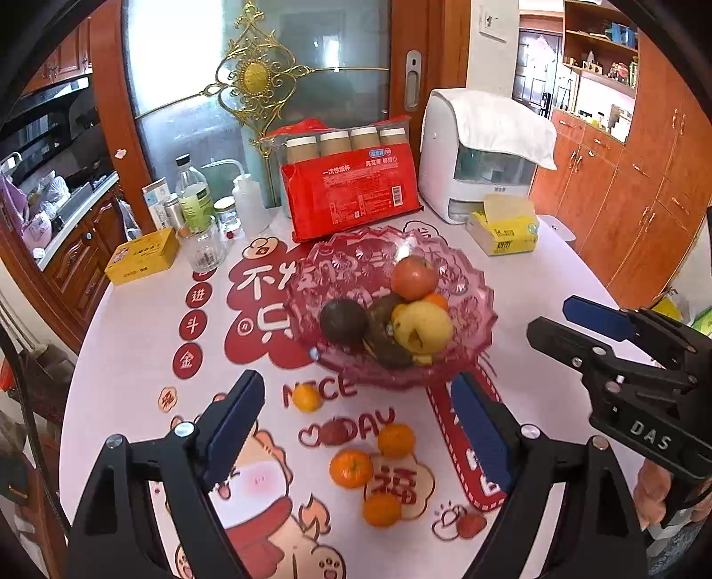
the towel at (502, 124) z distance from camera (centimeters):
38
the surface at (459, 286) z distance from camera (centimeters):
38
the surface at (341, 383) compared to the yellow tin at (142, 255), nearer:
surface at (341, 383)
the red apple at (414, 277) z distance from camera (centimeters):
37
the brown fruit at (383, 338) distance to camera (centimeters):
33
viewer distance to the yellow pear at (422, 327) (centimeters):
30
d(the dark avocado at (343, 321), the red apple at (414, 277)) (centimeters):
13
